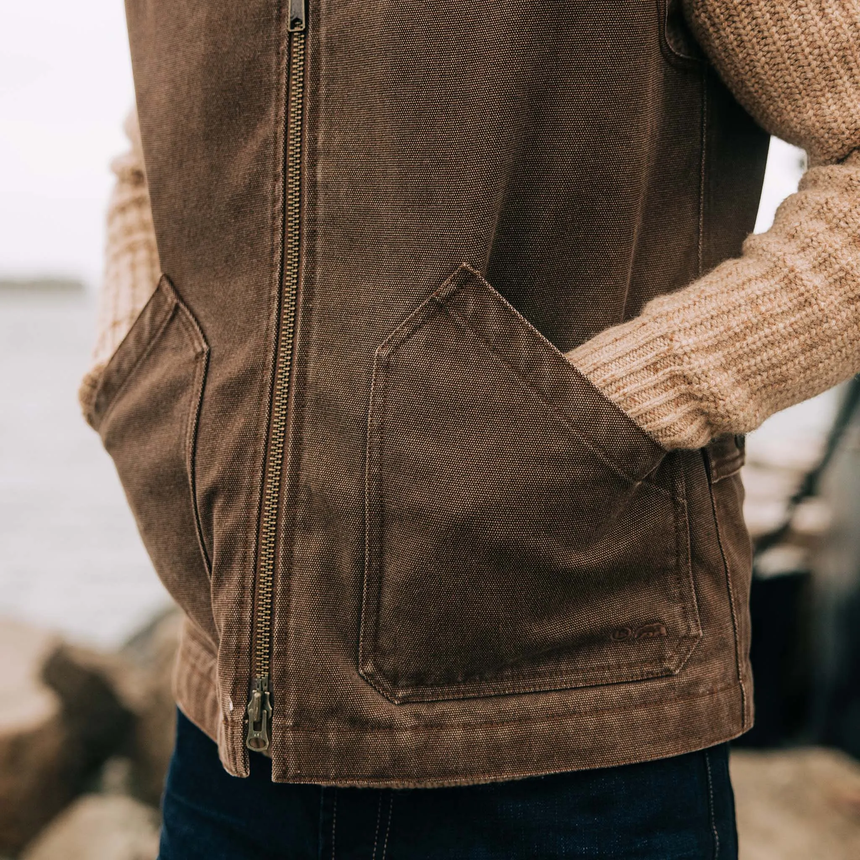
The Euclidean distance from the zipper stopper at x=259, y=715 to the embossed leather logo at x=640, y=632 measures 20.3 cm.
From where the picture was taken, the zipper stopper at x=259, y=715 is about 66.5 cm away.
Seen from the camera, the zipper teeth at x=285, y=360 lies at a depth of 66.8 cm.
